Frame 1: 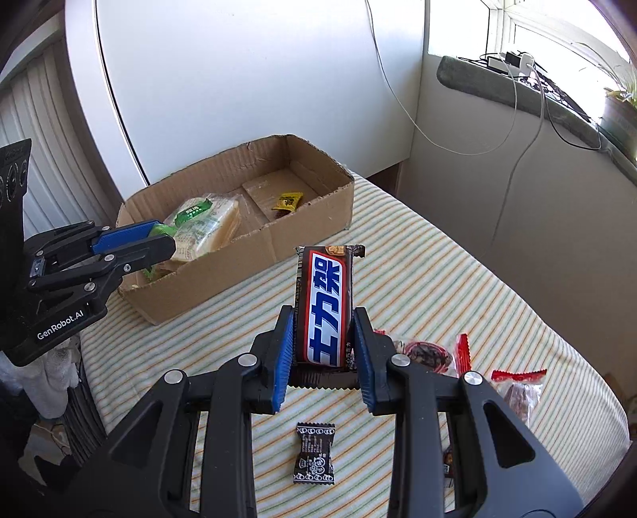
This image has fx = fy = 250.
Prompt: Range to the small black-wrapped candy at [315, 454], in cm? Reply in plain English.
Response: In this image, the depth of the small black-wrapped candy at [315, 454] is roughly 12.8 centimeters.

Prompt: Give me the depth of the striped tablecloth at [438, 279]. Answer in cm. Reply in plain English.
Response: From the lens, the striped tablecloth at [438, 279] is about 22.8 centimeters away.

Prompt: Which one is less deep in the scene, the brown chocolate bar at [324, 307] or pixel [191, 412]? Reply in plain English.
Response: Comparing how far the brown chocolate bar at [324, 307] and pixel [191, 412] are from the camera, the nearer is pixel [191, 412].

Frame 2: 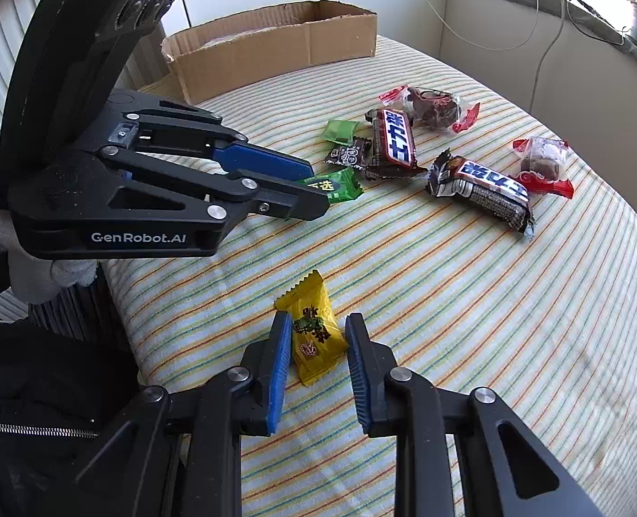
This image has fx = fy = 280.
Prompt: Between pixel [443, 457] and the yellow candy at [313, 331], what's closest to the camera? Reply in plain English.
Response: In this photo, of pixel [443, 457] and the yellow candy at [313, 331], the one closer to the camera is pixel [443, 457].

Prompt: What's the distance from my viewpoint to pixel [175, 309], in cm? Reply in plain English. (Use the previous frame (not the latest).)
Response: Pixel [175, 309] sits 20.2 centimeters from the camera.

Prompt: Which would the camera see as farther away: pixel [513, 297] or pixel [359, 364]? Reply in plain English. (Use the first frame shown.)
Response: Between pixel [513, 297] and pixel [359, 364], the object deeper in the scene is pixel [513, 297].

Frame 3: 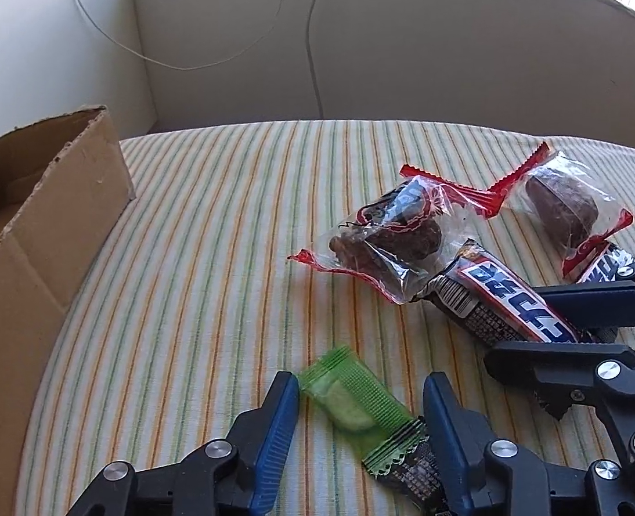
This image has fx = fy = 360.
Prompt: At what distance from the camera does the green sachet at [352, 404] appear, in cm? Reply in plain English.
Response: Along the camera's viewing axis, the green sachet at [352, 404] is 11.1 centimeters out.

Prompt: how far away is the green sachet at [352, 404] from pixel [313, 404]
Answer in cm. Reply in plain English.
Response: A straight line from pixel [313, 404] to the green sachet at [352, 404] would be 1.4 centimeters long.

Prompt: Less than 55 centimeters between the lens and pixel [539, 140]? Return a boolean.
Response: True

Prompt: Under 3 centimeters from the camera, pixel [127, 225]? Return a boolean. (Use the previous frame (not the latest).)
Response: False

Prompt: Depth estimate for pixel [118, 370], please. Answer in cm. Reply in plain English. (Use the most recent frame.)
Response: Along the camera's viewing axis, pixel [118, 370] is 12.8 centimeters out.

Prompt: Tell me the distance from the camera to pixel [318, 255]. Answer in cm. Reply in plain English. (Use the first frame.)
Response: The depth of pixel [318, 255] is 12.2 centimeters.

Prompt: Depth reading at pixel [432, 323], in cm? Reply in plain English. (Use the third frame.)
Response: Seen from the camera, pixel [432, 323] lies at a depth of 13.8 centimeters.

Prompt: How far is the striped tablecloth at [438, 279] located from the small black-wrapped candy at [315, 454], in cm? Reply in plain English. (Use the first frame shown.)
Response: The 3D distance between the striped tablecloth at [438, 279] and the small black-wrapped candy at [315, 454] comes to 19.5 centimeters.

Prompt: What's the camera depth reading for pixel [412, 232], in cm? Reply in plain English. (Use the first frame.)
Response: From the look of it, pixel [412, 232] is 27.2 centimeters from the camera.

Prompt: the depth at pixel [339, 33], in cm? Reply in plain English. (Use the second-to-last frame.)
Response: Seen from the camera, pixel [339, 33] lies at a depth of 24.7 centimeters.

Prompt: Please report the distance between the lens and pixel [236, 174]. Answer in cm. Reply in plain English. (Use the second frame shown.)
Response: From the lens, pixel [236, 174] is about 11.5 centimeters away.

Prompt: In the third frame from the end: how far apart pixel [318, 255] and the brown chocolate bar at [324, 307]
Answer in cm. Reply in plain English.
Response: As the crow flies, pixel [318, 255] to the brown chocolate bar at [324, 307] is 2.6 centimeters.

